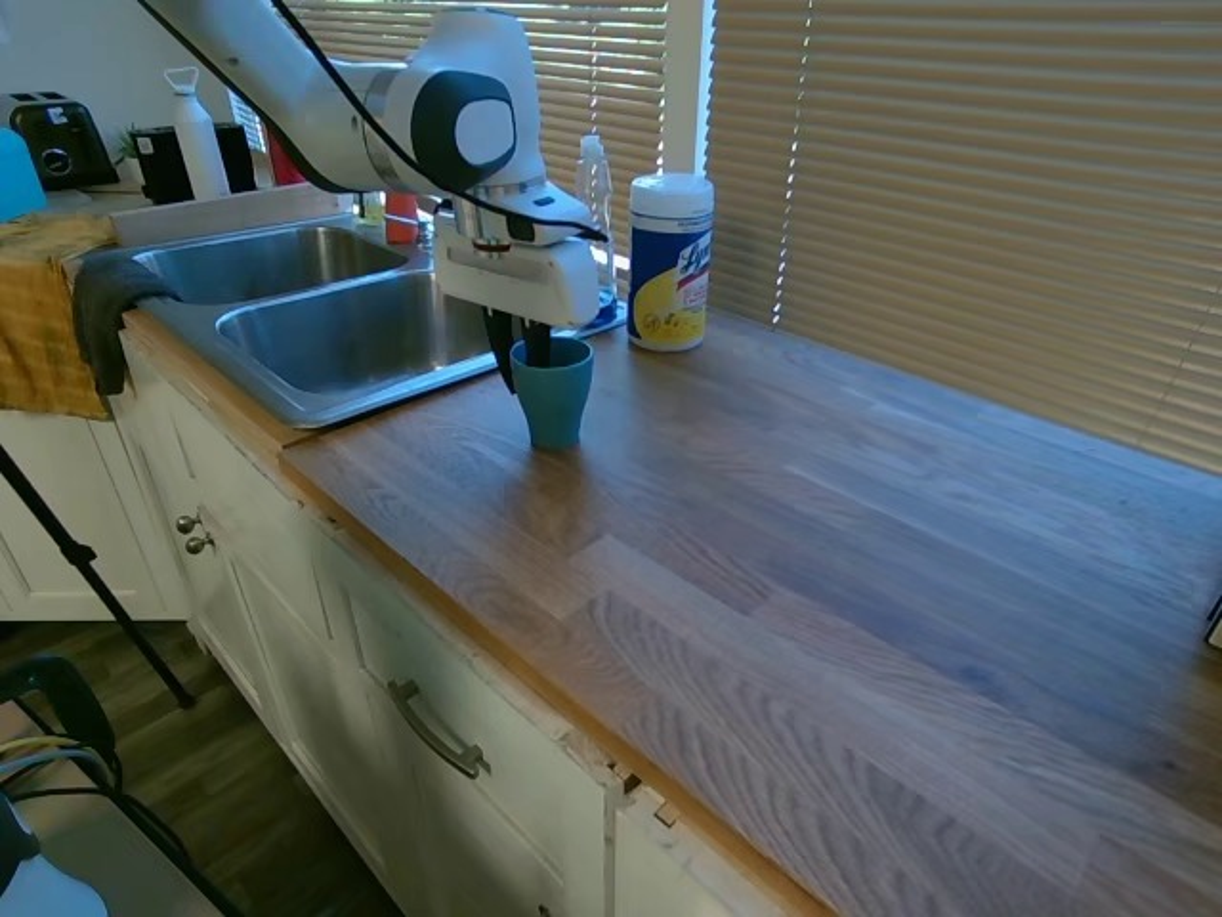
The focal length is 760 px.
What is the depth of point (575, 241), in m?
0.657
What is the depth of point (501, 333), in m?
0.758
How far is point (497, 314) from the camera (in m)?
0.749
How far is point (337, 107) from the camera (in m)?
0.561
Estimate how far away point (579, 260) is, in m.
0.653
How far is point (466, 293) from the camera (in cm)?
75.5
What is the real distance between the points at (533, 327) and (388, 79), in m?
0.246
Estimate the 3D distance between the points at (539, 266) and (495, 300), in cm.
7.8
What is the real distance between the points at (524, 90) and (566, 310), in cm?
17.9
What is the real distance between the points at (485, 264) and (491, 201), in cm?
8.5
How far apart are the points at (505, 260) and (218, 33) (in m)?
0.275
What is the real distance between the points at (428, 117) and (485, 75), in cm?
6.9
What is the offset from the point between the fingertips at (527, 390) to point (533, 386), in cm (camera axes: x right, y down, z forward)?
0.9, -0.1, -2.8
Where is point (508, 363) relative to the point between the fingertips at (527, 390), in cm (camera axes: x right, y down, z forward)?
-1.9, -2.7, -1.0
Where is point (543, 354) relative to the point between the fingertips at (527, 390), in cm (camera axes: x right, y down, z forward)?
2.0, -3.2, -4.6
